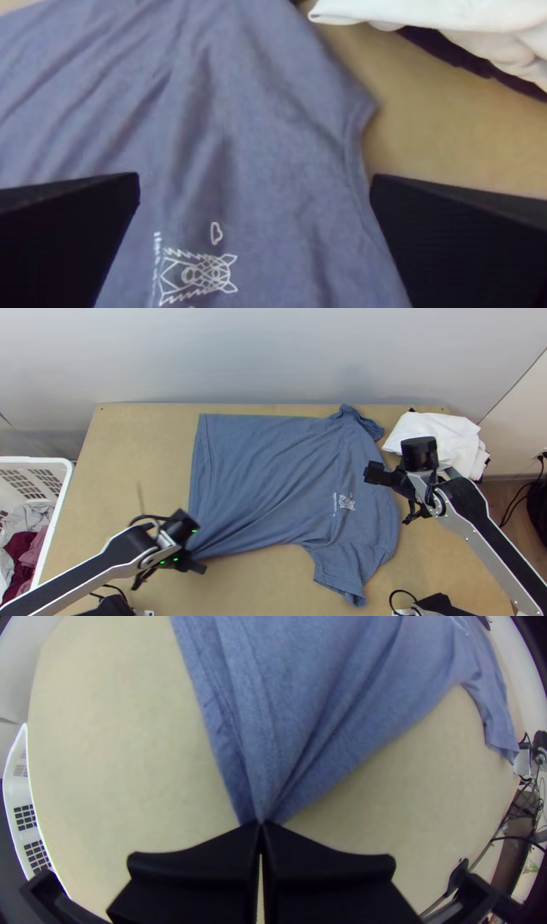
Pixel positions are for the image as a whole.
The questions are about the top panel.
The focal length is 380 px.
**Along the viewing direction, how far away is pixel (545,45)?
1. 21 cm
2. 34 cm**
1.

**How far back from the lens is the shirt located at (225,122)?
1. 20 cm
2. 30 cm**
2.

**What's the depth of pixel (464,256) in this frame?
1. 11 cm
2. 7 cm**
2.

**In three-dimensional space, how far apart are the shirt located at (225,122) and pixel (42,164)?
1. 27 cm
2. 18 cm**
2.

**What is the distance between pixel (139,77) and pixel (464,256), measured point to point?
1. 18 cm
2. 31 cm**
2.

**camera to pixel (395,14) distance pls
1. 9 cm
2. 14 cm
3. 5 cm
4. 22 cm**
4.

**How far off is pixel (42,164) from whoever took this picture?
1. 47 cm
2. 30 cm**
2.

